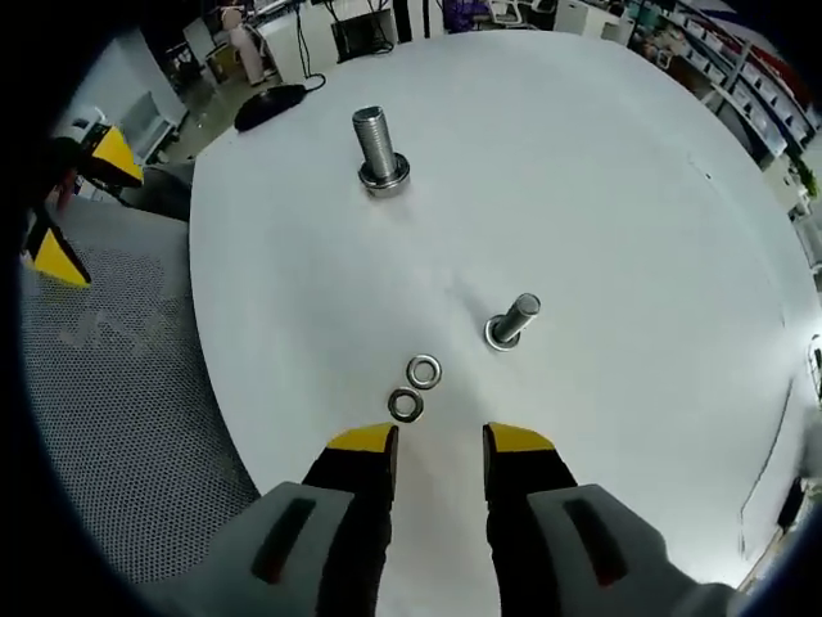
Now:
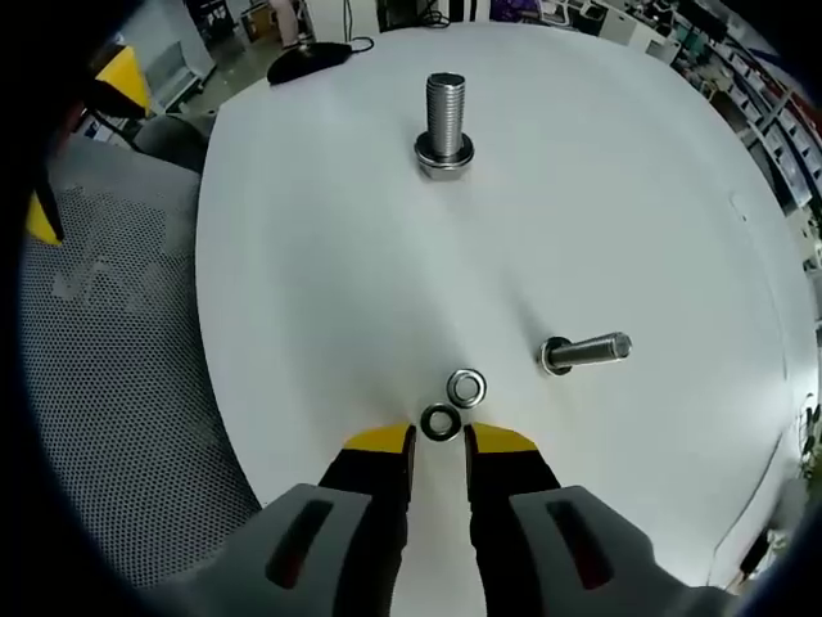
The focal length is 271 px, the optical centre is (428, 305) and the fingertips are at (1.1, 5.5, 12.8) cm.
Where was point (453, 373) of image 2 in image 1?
[410, 360]
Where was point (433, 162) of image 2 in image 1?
[375, 184]
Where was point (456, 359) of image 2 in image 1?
[412, 348]
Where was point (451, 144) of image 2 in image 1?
[387, 166]
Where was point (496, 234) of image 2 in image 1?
[437, 235]
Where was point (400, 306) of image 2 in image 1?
[361, 311]
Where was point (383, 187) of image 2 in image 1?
[338, 212]
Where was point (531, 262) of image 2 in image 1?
[470, 253]
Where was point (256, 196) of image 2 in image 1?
[236, 236]
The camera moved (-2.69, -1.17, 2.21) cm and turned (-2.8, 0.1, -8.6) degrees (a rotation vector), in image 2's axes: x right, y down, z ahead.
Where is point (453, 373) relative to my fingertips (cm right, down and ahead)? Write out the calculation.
In image 1: (410, 360)
Lens distortion: small
Without the rotation = (410, 360) rotated by (2.8, -0.1, 8.6) degrees = (403, 343)
Parallax in x = 403 - 453 = -50 px
Pixels from centre = 403 - 428 = -25 px
Depth = (focal length · move right - pixels from centre · move ahead) / parallax = (271 · (-2.69) - (-25) · 2.21) / (-50) = (-728.99 - (-55.25)) / (-50) = -673.74 / (-50) = 13.5 cm
Right of the camera = (x - centre x) · depth / focal length = (453 - 428) · 13.5 / 271 = 1.2 cm
Down from the camera = (y - centre y) · depth / focal length = (373 - 305) · 13.5 / 271 = 3.4 cm
From the fingertips = (right, down, depth) - fingertips = (1.2, 3.4, 13.5) - (1.1, 5.5, 12.8) = (0.1, -2.1, 0.7) cm
Between the fingers? no
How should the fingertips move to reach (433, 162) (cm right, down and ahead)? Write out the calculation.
In image 1: (375, 184)
Lens distortion: too large to triangulate
Depth ≈ 14.6 cm
Right of the camera ≈ 0.3 cm
Down from the camera ≈ -8.5 cm
From the fingertips = (right, down, depth) - fingertips = (0.3, -8.5, 14.6) - (1.1, 5.5, 12.8) = (-0.8, -14.0, 1.8) cm
Between the fingers? no
